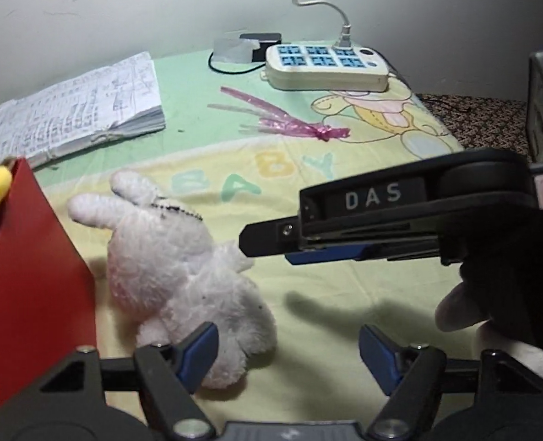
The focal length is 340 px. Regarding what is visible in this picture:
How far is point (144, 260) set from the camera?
182 mm

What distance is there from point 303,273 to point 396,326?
0.264 feet

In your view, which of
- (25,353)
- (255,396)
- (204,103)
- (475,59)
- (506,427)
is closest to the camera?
(506,427)

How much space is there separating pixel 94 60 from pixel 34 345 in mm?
496

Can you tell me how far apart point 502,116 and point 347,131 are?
2.035 feet

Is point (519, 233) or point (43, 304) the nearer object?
point (519, 233)

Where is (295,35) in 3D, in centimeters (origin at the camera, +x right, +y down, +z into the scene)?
(3.7, -32.8, 53.9)

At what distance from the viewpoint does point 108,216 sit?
0.642ft

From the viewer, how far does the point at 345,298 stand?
0.242 meters

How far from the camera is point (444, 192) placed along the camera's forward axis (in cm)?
7.6

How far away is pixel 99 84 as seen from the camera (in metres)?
0.426

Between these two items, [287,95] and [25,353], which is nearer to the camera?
[25,353]

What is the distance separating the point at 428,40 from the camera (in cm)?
59.8

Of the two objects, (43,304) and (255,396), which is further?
(255,396)

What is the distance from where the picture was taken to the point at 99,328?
0.217 meters

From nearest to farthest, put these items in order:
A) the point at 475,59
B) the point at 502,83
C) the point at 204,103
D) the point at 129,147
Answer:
the point at 129,147
the point at 204,103
the point at 475,59
the point at 502,83

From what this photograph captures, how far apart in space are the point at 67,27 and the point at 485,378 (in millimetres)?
610

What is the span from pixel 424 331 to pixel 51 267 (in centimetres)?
25.5

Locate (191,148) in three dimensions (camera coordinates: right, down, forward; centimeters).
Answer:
(-8.5, -7.6, 34.7)

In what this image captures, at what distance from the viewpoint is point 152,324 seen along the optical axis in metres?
0.187

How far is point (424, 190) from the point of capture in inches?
3.10

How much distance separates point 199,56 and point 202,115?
182 millimetres

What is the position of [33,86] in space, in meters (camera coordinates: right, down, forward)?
(-0.409, -0.236, 0.445)
